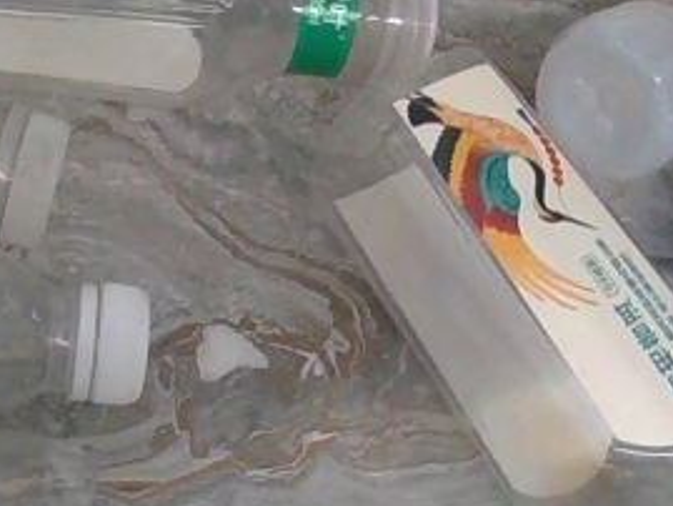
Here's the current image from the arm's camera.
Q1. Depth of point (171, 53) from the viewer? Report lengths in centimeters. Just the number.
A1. 31.0

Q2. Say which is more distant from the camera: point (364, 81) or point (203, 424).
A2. point (364, 81)

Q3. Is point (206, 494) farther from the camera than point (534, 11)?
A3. No

